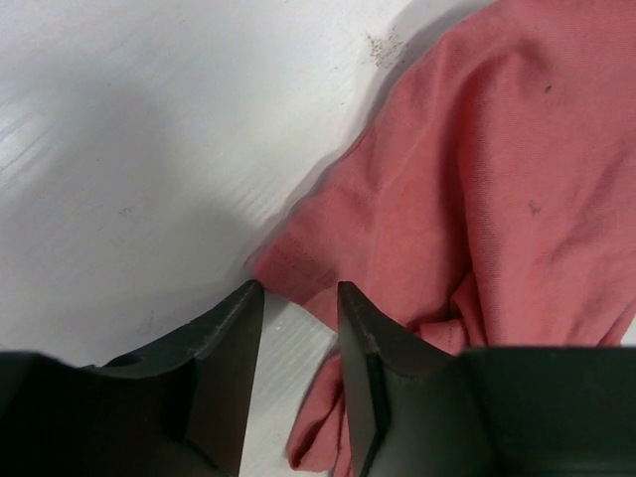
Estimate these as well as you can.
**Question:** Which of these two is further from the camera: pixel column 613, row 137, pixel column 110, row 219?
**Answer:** pixel column 613, row 137

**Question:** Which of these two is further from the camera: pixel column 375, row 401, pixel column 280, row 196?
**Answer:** pixel column 280, row 196

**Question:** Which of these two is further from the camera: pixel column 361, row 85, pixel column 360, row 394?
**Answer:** pixel column 361, row 85

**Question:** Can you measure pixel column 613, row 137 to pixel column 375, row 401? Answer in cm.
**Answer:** around 18.1 cm

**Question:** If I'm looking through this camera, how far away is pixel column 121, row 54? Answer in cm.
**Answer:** around 11.0 cm

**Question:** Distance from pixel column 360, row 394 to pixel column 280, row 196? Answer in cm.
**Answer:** around 7.9 cm

